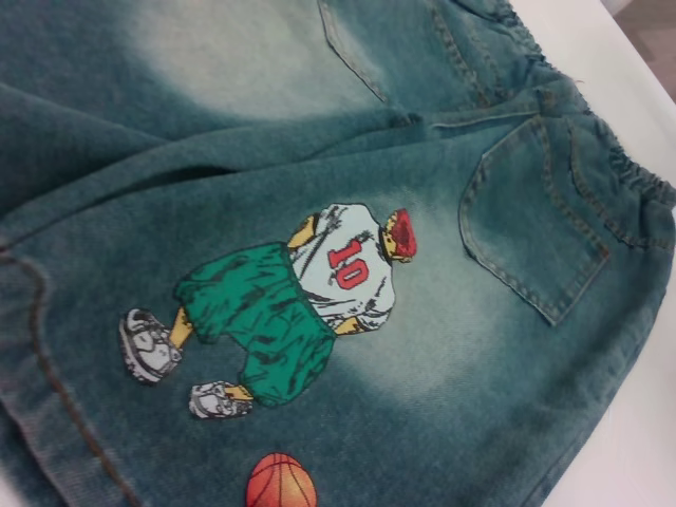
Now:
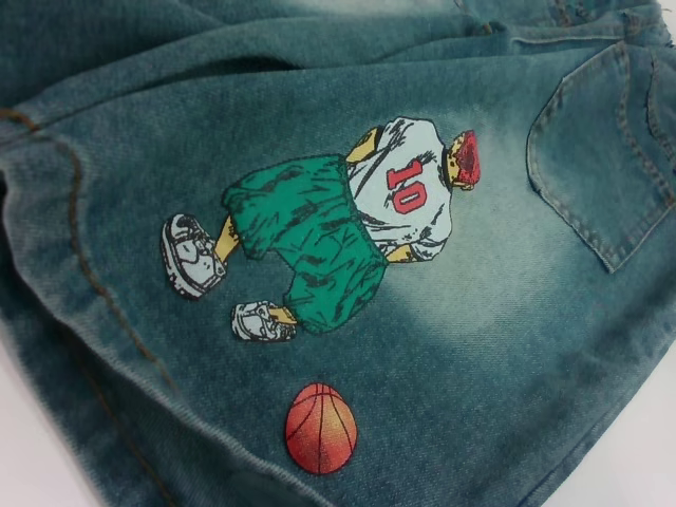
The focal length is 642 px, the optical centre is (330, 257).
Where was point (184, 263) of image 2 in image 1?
[141, 352]
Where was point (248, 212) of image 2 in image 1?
[199, 301]
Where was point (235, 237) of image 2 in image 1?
[188, 325]
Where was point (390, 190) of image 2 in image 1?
[333, 269]
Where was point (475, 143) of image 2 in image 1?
[408, 219]
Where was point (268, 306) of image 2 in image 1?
[224, 386]
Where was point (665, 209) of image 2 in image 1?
[600, 262]
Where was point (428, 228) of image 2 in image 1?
[372, 300]
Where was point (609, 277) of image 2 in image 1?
[552, 330]
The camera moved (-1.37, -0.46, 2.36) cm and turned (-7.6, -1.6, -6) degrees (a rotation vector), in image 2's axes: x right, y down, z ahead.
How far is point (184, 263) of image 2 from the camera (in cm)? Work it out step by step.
In image 1: (141, 352)
Lens distortion: small
Corrected for the turn = (141, 352) rotated by (7.6, 1.6, 6) degrees = (158, 247)
Disparity in x = 158 - 184 = -26 px
Pixels from centre = 158 - 330 = -172 px
Depth = (focal length * move right - pixels from centre * move ahead) / disparity = (642 * (-1.37) - (-172) * 2.36) / (-26) = (-879.54 - (-405.92)) / (-26) = -473.62 / (-26) = 18.2 cm
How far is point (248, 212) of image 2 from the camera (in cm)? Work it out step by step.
In image 1: (199, 301)
Lens distortion: small
Corrected for the turn = (199, 301) rotated by (7.6, 1.6, 6) degrees = (218, 203)
Disparity in x = 218 - 248 = -30 px
Pixels from centre = 218 - 330 = -112 px
Depth = (focal length * move right - pixels from centre * move ahead) / disparity = (642 * (-1.37) - (-112) * 2.36) / (-30) = (-879.54 - (-264.32)) / (-30) = -615.22 / (-30) = 20.5 cm
